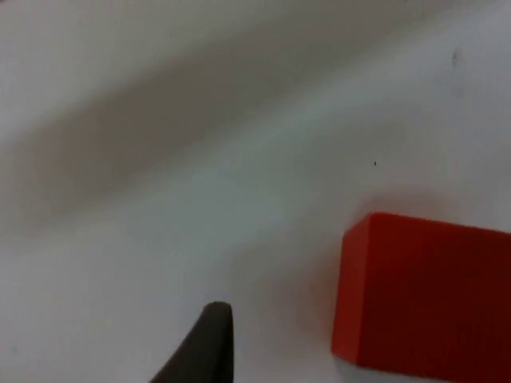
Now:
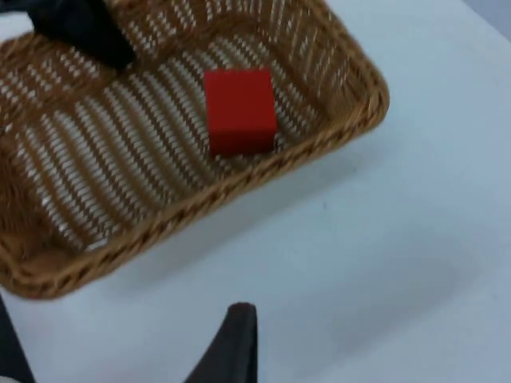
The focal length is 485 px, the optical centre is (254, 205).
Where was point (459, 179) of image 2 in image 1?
out of view
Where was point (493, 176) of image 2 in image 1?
out of view
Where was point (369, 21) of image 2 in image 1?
out of view
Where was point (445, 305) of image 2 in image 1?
out of view
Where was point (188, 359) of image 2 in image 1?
out of view
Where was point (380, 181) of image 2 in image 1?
out of view
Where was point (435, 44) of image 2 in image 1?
out of view
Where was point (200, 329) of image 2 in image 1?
[129, 328]
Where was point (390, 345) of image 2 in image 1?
out of view
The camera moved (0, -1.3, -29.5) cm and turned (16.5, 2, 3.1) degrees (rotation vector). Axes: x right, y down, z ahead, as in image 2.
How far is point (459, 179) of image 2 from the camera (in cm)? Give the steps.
In image 1: out of view, so can't triangulate
Estimated depth: about 55.5 cm
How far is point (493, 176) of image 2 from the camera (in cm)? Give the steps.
In image 1: out of view, so can't triangulate
Estimated depth: about 55.8 cm
